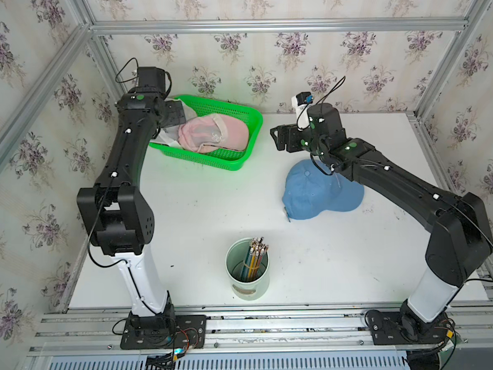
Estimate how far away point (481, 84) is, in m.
0.960
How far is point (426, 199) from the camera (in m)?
0.494
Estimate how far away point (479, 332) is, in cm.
74.7
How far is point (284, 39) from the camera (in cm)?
103.7
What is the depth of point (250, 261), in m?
0.718
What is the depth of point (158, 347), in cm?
71.1
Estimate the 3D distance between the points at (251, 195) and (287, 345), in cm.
42.1
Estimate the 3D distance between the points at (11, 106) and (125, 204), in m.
0.450
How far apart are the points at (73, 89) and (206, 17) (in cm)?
46.1
